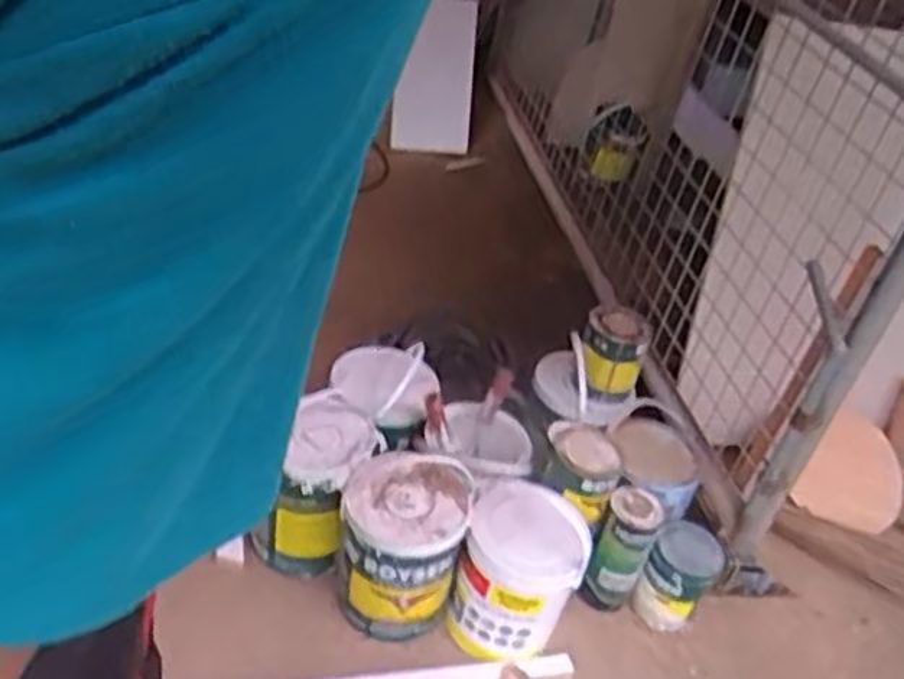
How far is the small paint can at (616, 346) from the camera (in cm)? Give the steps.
Edge pixels: (616, 304), (616, 399)
True size ≈ 15.7 cm
Size in the image = 399 − 304 = 95 px
Focal length ≈ 930 px
Distance = focal length × true size ÷ size in the image = 930 × 15.7 ÷ 95 = 153.7 cm
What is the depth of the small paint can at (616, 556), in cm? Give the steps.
Edge pixels: (643, 489), (604, 610)
True size ≈ 19.5 cm
Size in the image = √((643 − 604)² + (610 − 489)²) = 127 px
Distance = focal length × true size ÷ size in the image = 930 × 19.5 ÷ 127 = 142.8 cm
